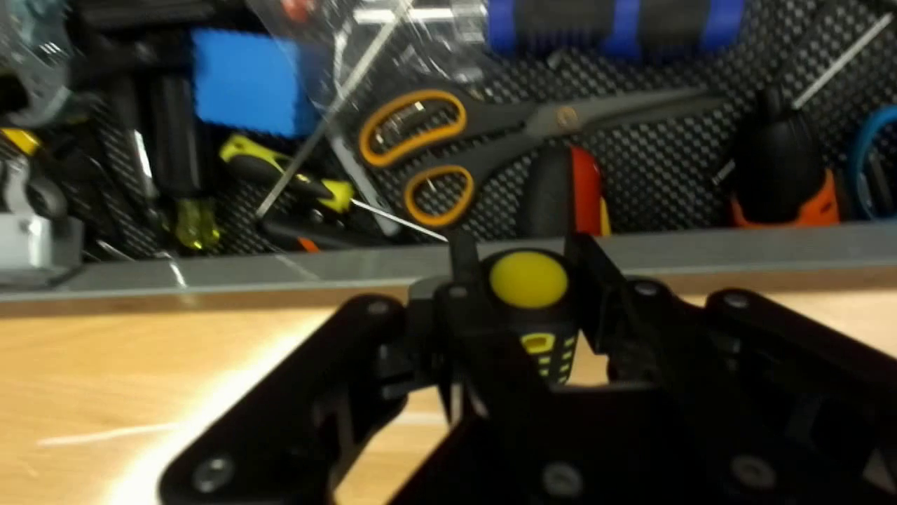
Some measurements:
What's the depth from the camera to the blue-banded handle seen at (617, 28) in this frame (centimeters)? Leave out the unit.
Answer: 26.9
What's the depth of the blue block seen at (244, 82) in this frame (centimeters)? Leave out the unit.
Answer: 30.0
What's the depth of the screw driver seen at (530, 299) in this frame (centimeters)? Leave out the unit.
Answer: 14.1
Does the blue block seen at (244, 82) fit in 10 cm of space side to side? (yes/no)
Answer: yes
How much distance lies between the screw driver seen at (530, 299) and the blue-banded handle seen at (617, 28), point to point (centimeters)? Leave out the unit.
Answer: 19.4
